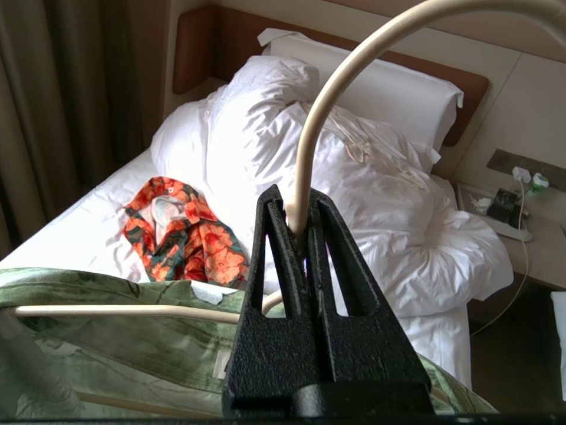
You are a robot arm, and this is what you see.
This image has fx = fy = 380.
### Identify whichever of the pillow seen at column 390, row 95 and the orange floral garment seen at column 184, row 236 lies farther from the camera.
the pillow

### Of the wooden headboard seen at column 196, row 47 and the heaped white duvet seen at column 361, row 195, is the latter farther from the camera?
no

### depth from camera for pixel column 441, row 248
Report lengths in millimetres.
1088 millimetres

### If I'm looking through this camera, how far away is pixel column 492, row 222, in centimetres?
156.0 centimetres

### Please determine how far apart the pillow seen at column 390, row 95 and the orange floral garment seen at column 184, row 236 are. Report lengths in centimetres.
85.1 centimetres

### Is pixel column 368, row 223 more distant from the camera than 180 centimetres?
no

